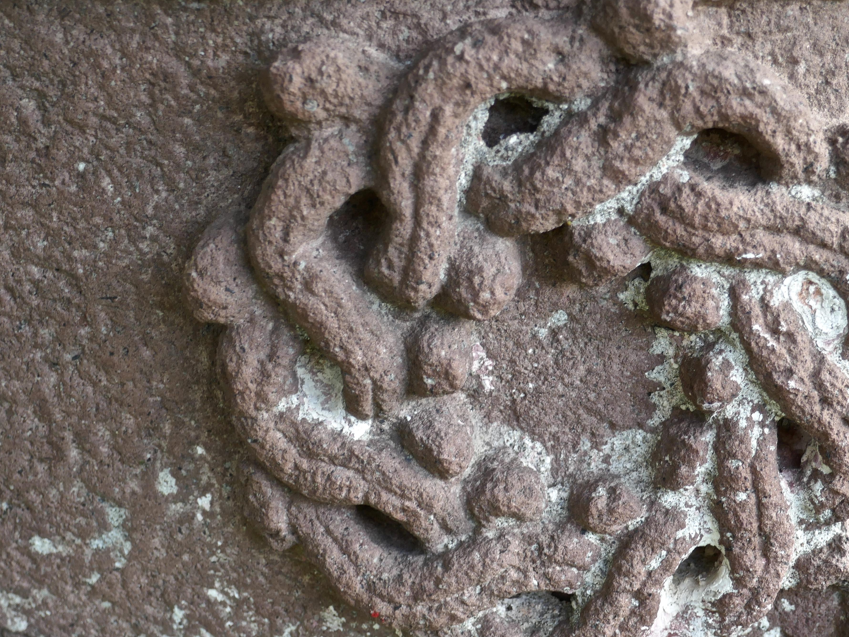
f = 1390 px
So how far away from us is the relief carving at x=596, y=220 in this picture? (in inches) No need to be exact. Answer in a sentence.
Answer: From the viewpoint of this photo, the relief carving at x=596, y=220 is 20 inches away.
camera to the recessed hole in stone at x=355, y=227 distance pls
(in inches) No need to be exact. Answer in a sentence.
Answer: Seen from the camera, the recessed hole in stone at x=355, y=227 lies at a depth of 20 inches.
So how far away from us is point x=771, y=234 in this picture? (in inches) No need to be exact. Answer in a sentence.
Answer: The range from the camera to point x=771, y=234 is 20 inches.
